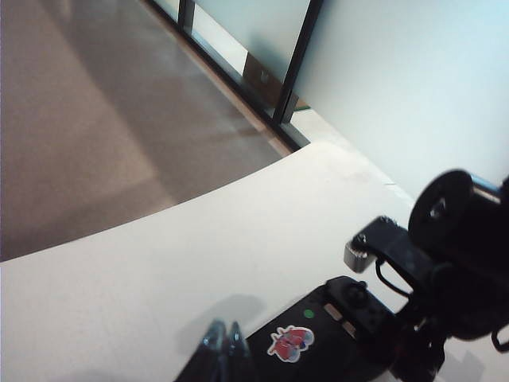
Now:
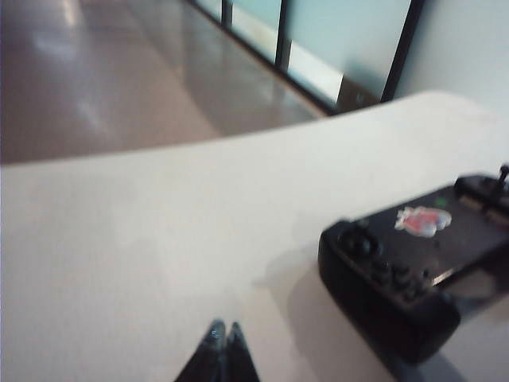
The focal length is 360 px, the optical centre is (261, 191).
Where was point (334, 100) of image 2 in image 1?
[239, 74]
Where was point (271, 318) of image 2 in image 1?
out of view
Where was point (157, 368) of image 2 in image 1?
out of view
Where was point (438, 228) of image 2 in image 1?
[303, 349]
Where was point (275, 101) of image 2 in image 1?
[178, 69]
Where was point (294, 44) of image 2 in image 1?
[198, 5]
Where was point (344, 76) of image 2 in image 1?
[249, 51]
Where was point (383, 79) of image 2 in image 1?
[287, 60]
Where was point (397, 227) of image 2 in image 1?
[269, 351]
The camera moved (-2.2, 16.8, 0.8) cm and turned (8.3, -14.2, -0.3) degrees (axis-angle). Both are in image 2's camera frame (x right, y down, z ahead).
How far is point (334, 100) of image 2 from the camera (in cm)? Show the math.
Same point in image 1: (239, 74)
Lens distortion: small
With the camera's turn undone = (239, 74) rotated by (-8.3, 14.2, 0.3) degrees = (329, 128)
Shift in y = 128 − 100 = 28 px
Pixels from centre = 128 − 191 = -63 px
Depth = (focal length × move down − pixels from centre × move ahead) ÷ shift = (360 × 16.8 − (-63) × 0.8) ÷ 28 = (6048 − (-50.4)) ÷ 28 = 6098.4 ÷ 28 = 217.8 cm
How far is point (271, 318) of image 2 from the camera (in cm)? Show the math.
Same point in image 1: out of view, so can't triangulate
Depth ≈ 25.2 cm
